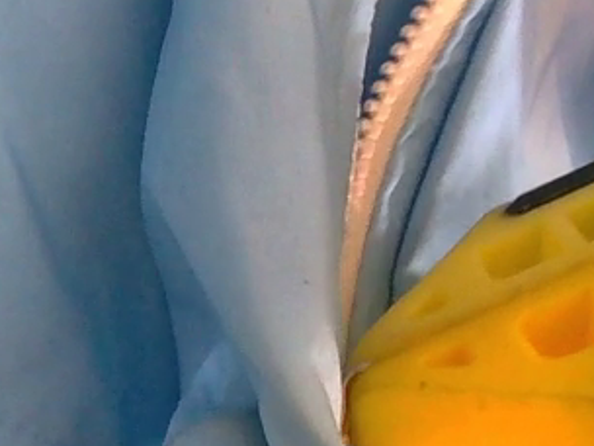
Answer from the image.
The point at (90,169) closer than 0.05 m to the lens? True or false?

false

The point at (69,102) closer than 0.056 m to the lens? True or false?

false

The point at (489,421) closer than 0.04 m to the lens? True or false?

false

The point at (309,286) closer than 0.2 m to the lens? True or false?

true

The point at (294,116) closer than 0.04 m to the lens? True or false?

false

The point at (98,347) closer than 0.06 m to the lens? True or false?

false

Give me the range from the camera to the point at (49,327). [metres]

approx. 0.113 m

